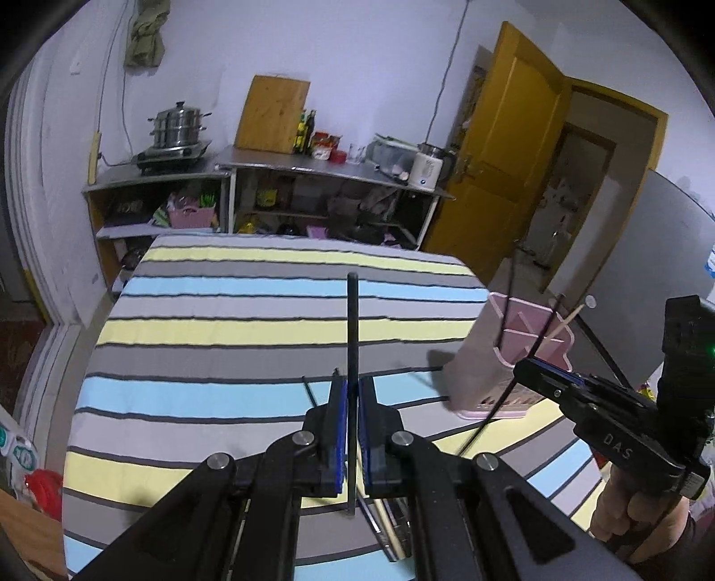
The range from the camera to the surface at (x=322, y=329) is 404 millimetres.
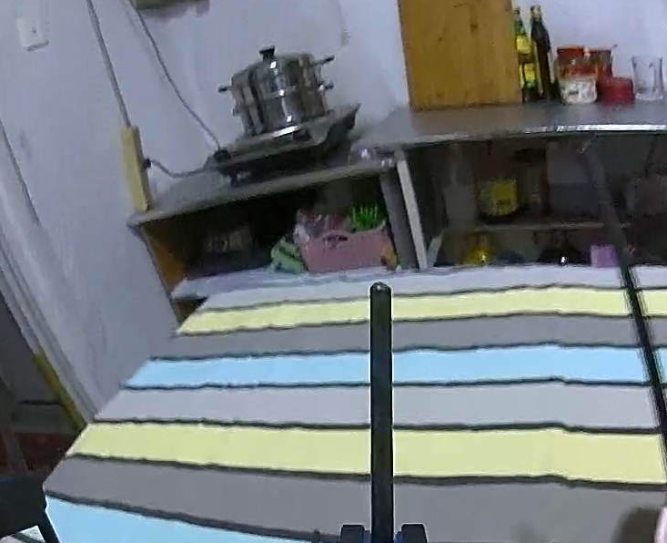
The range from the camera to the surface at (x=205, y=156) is 1727 millimetres.
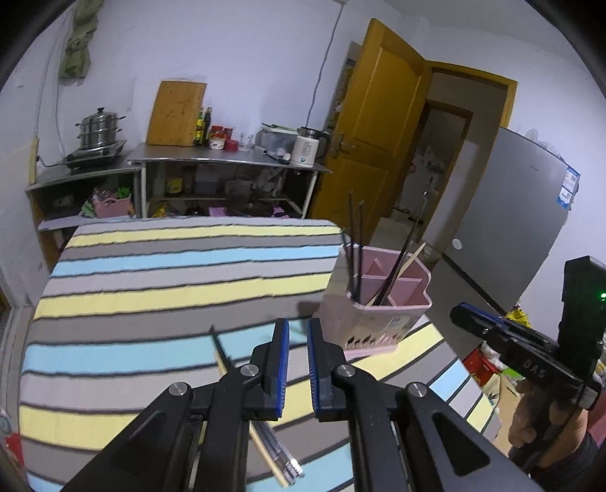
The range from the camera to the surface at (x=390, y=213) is 3344 millimetres.
